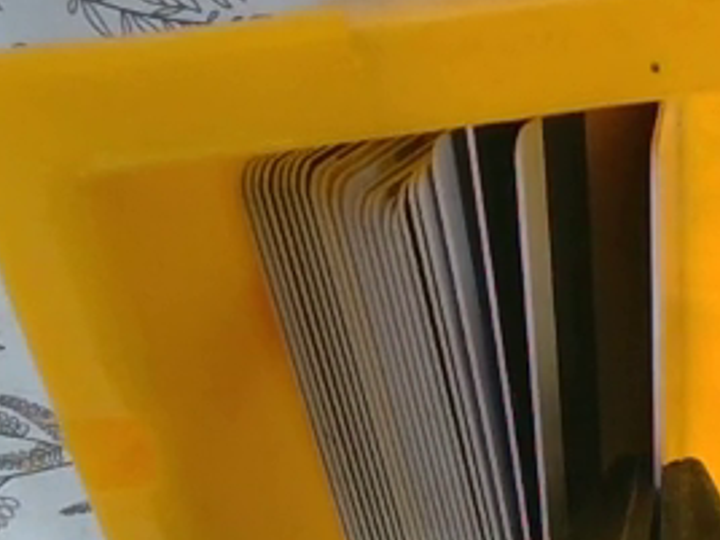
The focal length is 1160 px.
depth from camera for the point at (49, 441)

21 cm.

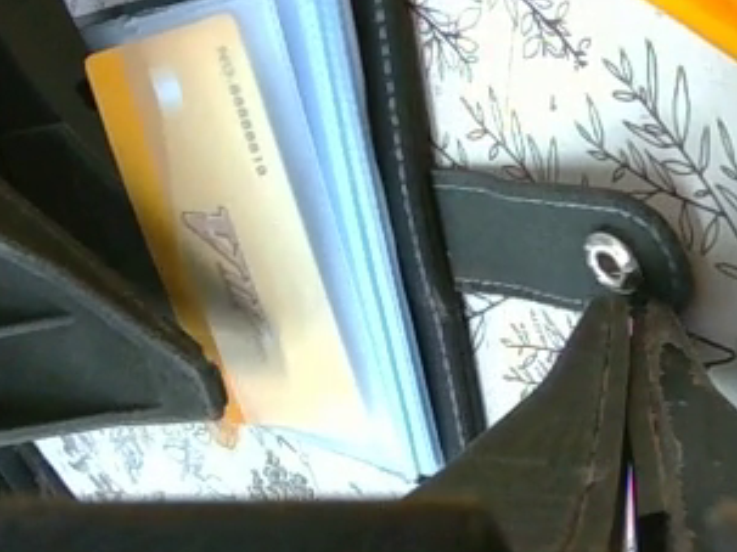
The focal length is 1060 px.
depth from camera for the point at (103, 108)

24 cm.

